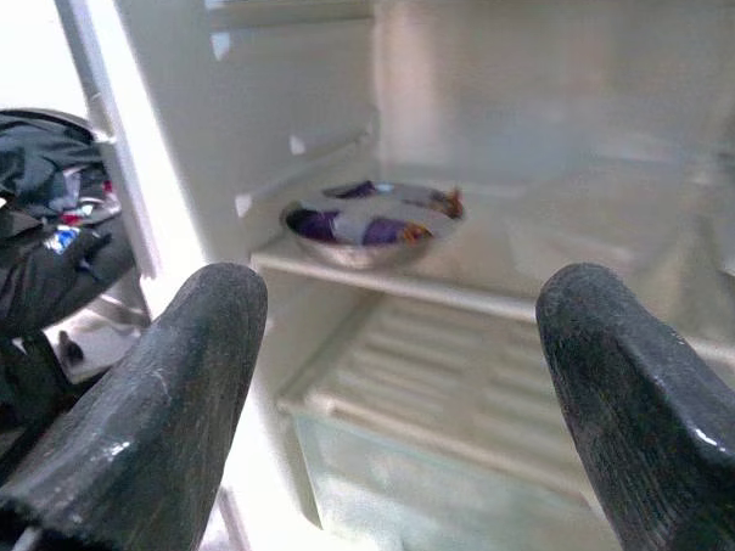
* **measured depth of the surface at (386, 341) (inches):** 21
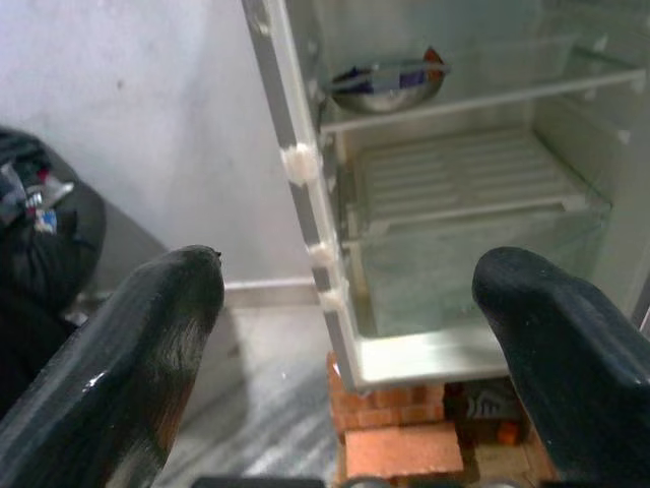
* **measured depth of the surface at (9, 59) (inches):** 32
